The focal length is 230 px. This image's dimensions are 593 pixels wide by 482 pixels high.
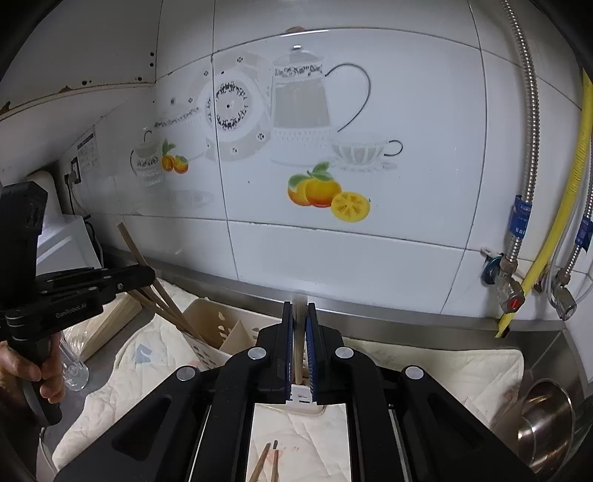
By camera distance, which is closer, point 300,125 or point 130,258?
point 300,125

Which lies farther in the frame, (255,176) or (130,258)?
(130,258)

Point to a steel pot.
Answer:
(549, 415)

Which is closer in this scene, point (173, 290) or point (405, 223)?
point (405, 223)

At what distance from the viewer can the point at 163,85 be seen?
0.786 ft

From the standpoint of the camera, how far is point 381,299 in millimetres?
304

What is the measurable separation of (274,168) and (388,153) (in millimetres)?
134

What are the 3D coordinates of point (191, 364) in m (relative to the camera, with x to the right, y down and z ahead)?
(-0.186, 0.198, 0.339)

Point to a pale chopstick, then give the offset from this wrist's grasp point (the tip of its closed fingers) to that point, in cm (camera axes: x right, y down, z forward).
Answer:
(298, 334), offset (0.1, 0.7, -1.3)

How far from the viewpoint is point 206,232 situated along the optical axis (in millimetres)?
352

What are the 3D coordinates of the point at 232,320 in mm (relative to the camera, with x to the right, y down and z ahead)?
(-85, 91, 288)

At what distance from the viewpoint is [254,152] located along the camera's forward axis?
0.260 metres

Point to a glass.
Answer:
(74,367)

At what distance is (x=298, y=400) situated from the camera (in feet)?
0.795

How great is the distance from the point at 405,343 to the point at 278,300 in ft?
0.666

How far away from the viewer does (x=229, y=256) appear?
359mm

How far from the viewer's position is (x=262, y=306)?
1.138ft

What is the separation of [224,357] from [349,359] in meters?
0.188

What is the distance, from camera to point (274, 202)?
286mm

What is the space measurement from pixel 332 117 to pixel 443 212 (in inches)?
6.40
